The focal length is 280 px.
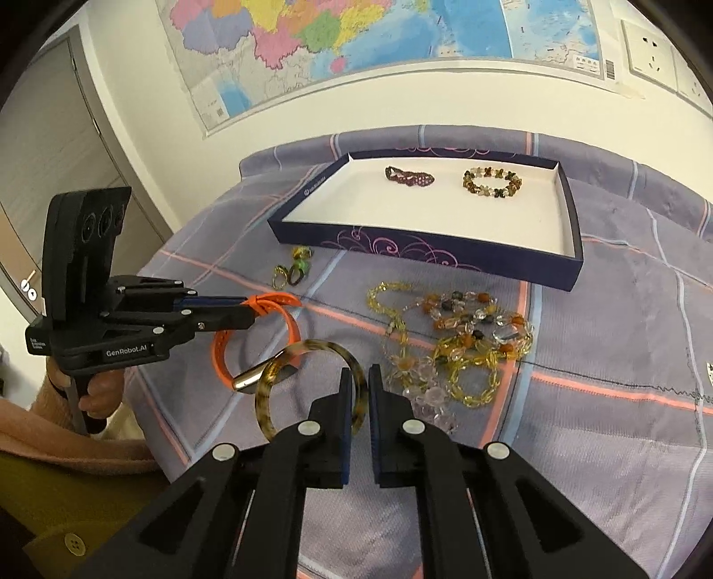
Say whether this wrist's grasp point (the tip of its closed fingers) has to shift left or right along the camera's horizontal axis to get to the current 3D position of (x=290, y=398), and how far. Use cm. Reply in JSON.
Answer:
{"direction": "left", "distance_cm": 4.5}

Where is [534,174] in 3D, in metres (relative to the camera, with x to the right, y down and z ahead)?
(0.211, -0.158, 0.246)

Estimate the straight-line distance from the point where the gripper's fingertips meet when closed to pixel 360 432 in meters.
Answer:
0.035

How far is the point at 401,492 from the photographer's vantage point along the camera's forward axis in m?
0.114

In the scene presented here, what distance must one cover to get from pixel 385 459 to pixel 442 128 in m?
0.427

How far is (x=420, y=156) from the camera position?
12.38 inches

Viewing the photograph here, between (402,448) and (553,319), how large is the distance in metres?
0.146

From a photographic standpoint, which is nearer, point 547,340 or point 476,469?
point 476,469

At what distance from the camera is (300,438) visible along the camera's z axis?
0.071 meters

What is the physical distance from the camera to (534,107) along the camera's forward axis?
0.779 ft

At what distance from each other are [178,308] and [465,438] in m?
0.200

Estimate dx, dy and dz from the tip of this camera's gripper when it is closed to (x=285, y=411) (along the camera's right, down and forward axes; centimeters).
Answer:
(-4.7, 3.0, 3.3)

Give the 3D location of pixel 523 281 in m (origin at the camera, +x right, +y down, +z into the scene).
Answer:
(0.123, -0.020, 0.175)

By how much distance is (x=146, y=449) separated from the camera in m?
0.167

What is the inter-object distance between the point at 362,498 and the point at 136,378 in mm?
269

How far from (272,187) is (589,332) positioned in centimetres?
47.5

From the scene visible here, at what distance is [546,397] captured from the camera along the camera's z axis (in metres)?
0.121

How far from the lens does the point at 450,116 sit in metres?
0.320

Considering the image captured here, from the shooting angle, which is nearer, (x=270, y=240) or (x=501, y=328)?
(x=501, y=328)

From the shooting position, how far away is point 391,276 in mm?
215

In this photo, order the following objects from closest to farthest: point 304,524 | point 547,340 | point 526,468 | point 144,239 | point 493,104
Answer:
point 526,468, point 304,524, point 547,340, point 493,104, point 144,239

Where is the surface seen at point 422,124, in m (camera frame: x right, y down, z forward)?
(0.103, -0.291, 0.354)

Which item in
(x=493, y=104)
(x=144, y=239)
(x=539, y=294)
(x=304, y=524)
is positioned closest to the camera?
(x=304, y=524)

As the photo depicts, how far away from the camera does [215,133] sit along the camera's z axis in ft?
1.899

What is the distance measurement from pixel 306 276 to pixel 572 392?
227 millimetres

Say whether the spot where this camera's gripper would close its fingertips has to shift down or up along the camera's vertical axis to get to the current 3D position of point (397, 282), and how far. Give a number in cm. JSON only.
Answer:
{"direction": "up", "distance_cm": 5.6}

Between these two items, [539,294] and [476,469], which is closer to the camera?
[476,469]
